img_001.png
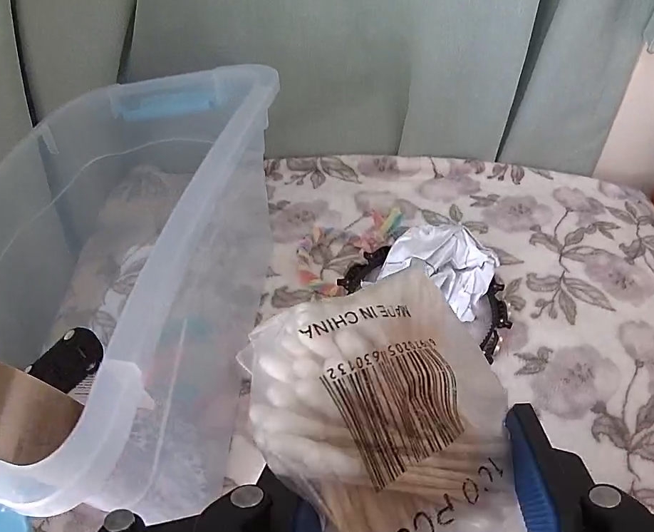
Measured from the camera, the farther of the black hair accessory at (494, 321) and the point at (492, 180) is the point at (492, 180).
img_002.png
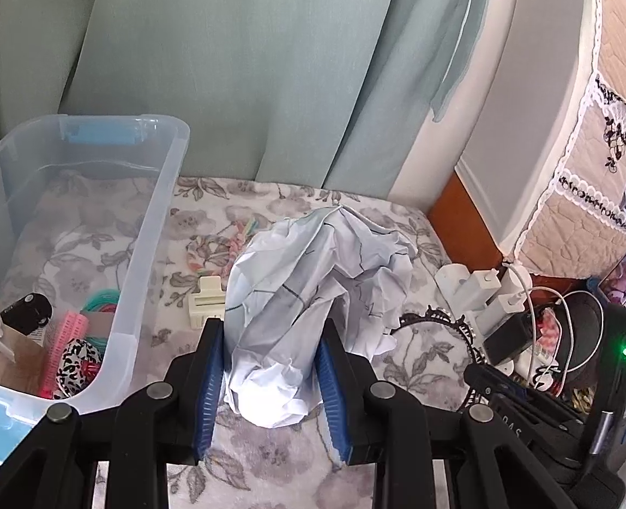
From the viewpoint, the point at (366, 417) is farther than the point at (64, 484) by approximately 0.034 m.
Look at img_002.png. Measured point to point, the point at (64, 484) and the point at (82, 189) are 0.394 m apart.
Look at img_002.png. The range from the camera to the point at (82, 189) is 0.332 m.
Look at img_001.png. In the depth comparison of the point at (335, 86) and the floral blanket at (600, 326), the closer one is the floral blanket at (600, 326).
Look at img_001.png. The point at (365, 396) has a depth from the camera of 0.097 m.
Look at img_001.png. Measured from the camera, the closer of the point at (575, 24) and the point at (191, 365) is the point at (191, 365).
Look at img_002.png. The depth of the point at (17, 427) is 0.108 m.
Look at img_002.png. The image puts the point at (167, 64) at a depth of 0.314 m.
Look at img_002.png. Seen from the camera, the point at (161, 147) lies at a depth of 0.308 m.
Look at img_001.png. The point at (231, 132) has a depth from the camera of 0.225 m.
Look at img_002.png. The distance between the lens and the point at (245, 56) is 0.343 m.
